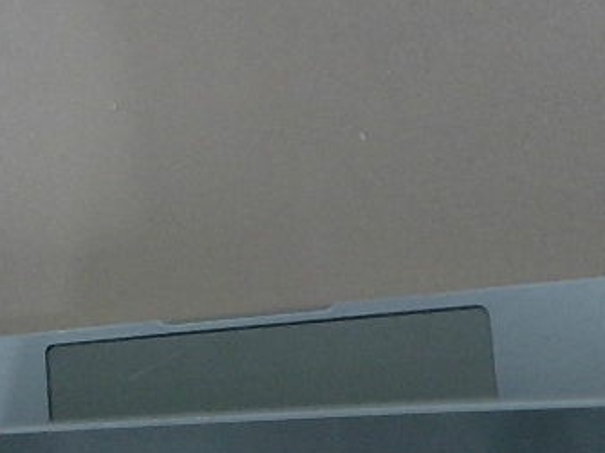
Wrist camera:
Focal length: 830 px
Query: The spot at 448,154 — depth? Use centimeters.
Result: 22.9 cm.
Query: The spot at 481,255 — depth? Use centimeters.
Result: 22.3 cm.
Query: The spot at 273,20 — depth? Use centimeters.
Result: 25.2 cm.
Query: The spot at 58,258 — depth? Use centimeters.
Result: 27.0 cm.
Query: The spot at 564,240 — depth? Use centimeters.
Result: 21.7 cm.
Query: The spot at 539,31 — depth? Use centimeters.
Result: 22.4 cm.
